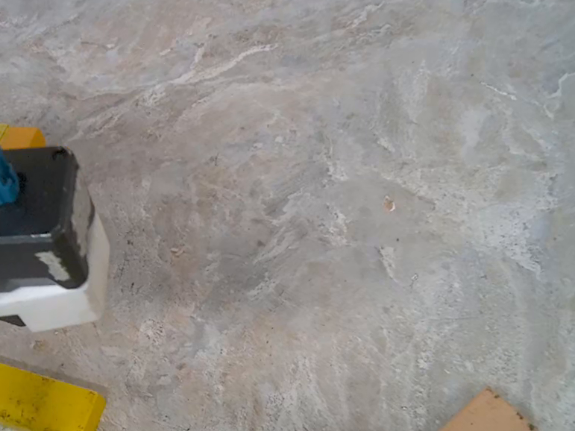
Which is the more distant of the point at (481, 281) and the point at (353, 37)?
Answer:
The point at (353, 37)
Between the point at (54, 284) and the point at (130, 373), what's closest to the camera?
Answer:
The point at (54, 284)
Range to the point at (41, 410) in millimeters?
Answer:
246 millimetres
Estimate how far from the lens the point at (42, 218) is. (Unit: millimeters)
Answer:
127 millimetres
